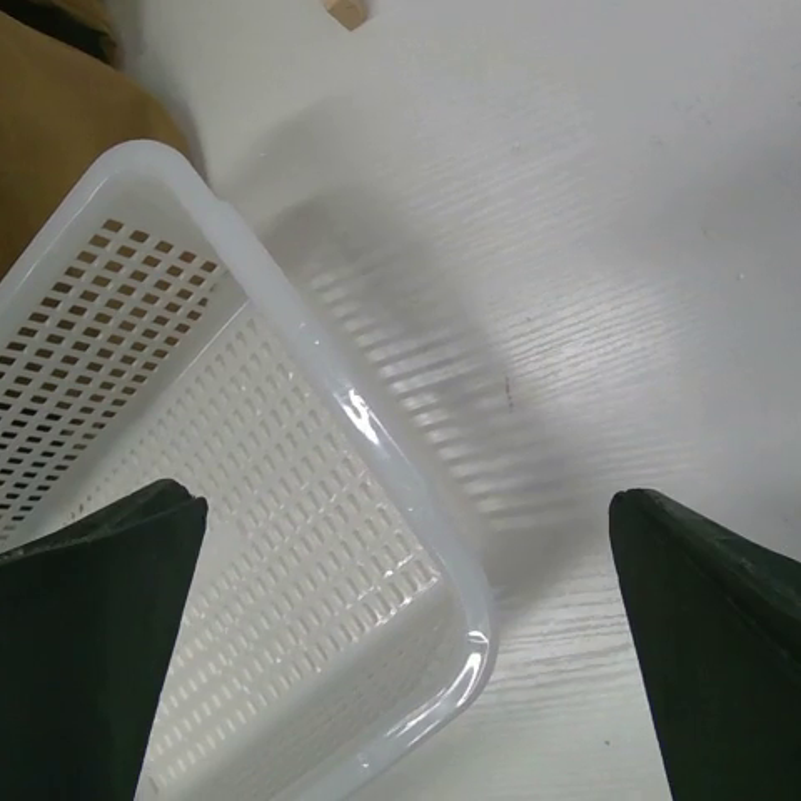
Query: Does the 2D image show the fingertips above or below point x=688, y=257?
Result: The fingertips appear below point x=688, y=257 in the 2D image.
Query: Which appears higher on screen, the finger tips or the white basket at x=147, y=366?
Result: The white basket at x=147, y=366 is higher in the picture.
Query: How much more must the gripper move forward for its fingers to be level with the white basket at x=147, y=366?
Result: About 19.6 cm.
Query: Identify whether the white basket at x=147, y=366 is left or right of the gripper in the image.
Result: Left for the white basket at x=147, y=366.
